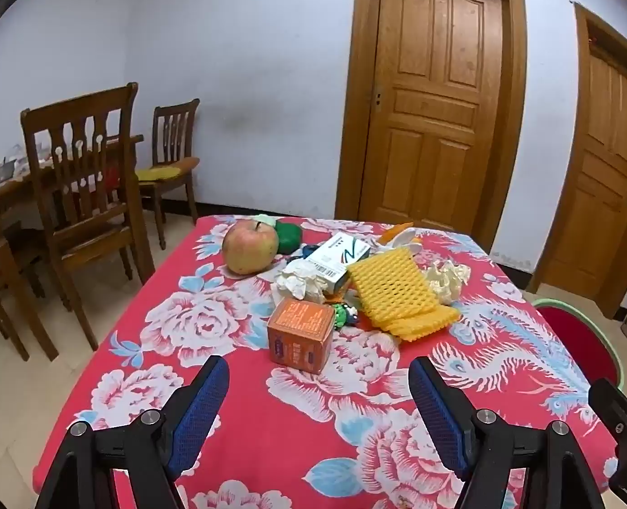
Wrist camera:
Operator: Quick one: depth of the point at 97,271? (Unit: mm) Digits only.
Robot: 1423
Operator: how far away is the point at 402,429 from the camera in this shot
(Unit: mm) Digits only.
Robot: 178
Operator: Give the depth of the point at 311,448 relative to the camera. (Unit: mm) Digits only.
Robot: 165
Operator: Which is closer: the point at 199,396, the point at 283,371?
Robot: point at 199,396
Operator: Of the two, the point at 145,427 and the point at 238,341, which one is farther back?
Robot: point at 238,341
Operator: Taking depth into account, what's the distance between the point at 199,396 and the point at 402,429? (Unit: mm) Digits only.
Robot: 171
